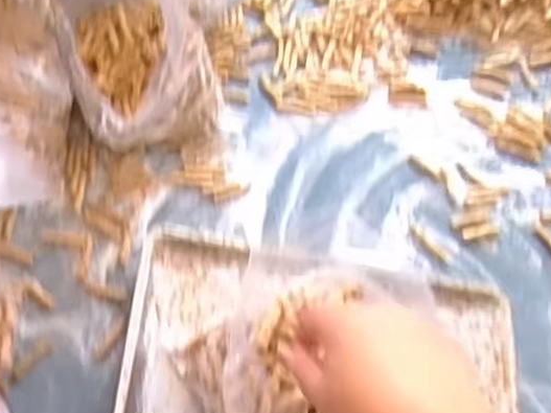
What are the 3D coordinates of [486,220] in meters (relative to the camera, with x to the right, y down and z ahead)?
(0.232, 0.015, 0.866)

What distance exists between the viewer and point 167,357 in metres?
0.59

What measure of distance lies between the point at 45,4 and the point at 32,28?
0.04 meters

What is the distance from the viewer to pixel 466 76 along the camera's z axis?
3.131ft

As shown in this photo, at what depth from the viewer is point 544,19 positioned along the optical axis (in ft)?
3.26

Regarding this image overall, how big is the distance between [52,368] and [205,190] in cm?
26.2

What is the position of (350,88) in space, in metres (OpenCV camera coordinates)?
(0.088, -0.148, 0.900)

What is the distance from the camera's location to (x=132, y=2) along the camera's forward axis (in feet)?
2.45

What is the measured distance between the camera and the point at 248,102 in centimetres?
86.1

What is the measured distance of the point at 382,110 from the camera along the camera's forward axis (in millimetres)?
898

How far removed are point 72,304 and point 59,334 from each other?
0.110ft

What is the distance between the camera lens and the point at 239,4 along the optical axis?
91.3 cm

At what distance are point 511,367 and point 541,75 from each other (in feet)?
1.53

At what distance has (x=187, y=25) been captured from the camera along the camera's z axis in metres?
0.76

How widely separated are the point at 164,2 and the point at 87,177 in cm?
21.1

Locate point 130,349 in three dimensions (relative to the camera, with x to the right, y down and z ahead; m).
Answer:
(-0.124, 0.122, 0.581)

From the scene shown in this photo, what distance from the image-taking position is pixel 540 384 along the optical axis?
31.52 inches

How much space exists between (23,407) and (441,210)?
0.51m
